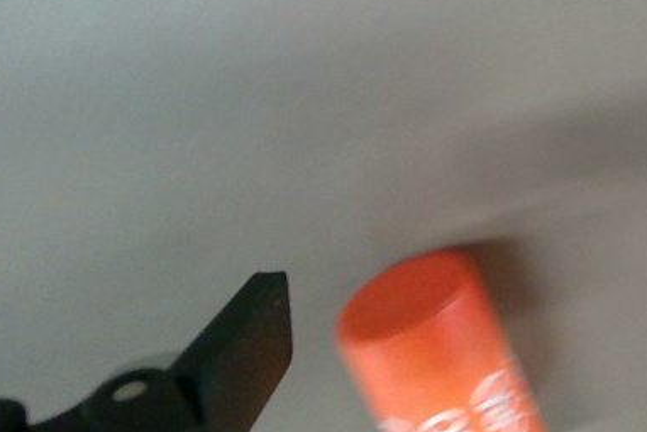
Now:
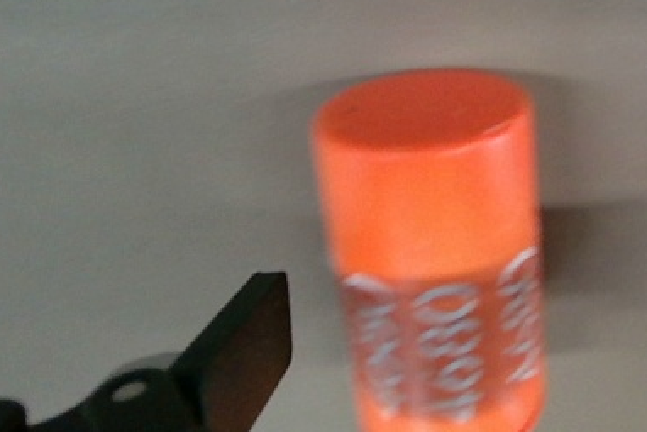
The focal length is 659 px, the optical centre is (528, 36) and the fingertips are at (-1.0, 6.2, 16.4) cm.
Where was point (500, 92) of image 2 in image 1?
[448, 272]
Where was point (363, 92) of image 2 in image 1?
[364, 295]
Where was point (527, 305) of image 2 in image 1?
[505, 409]
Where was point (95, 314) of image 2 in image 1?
out of view
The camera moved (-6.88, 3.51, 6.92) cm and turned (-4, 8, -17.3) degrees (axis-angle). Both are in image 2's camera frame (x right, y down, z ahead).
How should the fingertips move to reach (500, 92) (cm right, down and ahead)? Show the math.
In image 1: (448, 272)
Lens distortion: small
Corrected for the turn = (448, 272) rotated by (4, -8, 17.3) degrees = (295, 180)
Shift in x = 295 - 500 = -205 px
Pixels from centre = 295 - 528 = -233 px
Depth = (focal length * move right - pixels from centre * move ahead) / shift = (659 * (-6.88) - (-233) * 6.92) / (-205) = (-4533.92 - (-1612.36)) / (-205) = -2921.56 / (-205) = 14.3 cm
Right of the camera = (x - centre x) * depth / focal length = (500 - 528) * 14.3 / 659 = -0.6 cm
Down from the camera = (y - centre y) * depth / focal length = (92 - 36) * 14.3 / 659 = 1.2 cm
Offset = (right, down, depth) - fingertips = (-0.6, 1.2, 14.3) - (-1.0, 6.2, 16.4) = (0.4, -5.0, -2.1) cm
Would closing now pinch that exact spot? no
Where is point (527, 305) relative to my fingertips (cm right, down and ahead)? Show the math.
In image 1: (505, 409)
Lens distortion: small
Corrected for the turn = (505, 409) rotated by (4, -8, 17.3) degrees = (313, 323)
Shift in x = 313 - 527 = -214 px
Pixels from centre = 313 - 528 = -215 px
Depth = (focal length * move right - pixels from centre * move ahead) / shift = (659 * (-6.88) - (-215) * 6.92) / (-214) = (-4533.92 - (-1487.8)) / (-214) = -3046.12 / (-214) = 14.2 cm
Right of the camera = (x - centre x) * depth / focal length = (527 - 528) * 14.2 / 659 = 0.0 cm
Down from the camera = (y - centre y) * depth / focal length = (305 - 36) * 14.2 / 659 = 5.8 cm
Offset = (right, down, depth) - fingertips = (0.0, 5.8, 14.2) - (-1.0, 6.2, 16.4) = (1.0, -0.4, -2.2) cm
Would closing now pinch that exact spot? yes
